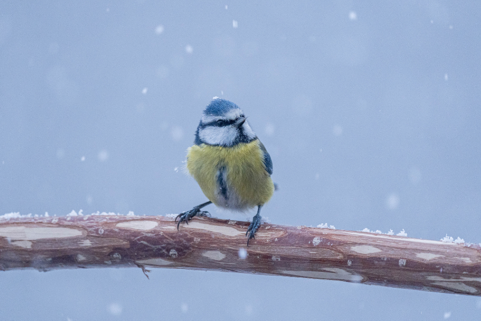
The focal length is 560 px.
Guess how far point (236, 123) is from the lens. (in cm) About 31.0 centimetres
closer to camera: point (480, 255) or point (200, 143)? Point (480, 255)
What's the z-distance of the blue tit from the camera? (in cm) About 31.1 centimetres
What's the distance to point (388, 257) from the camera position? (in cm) About 28.1 centimetres
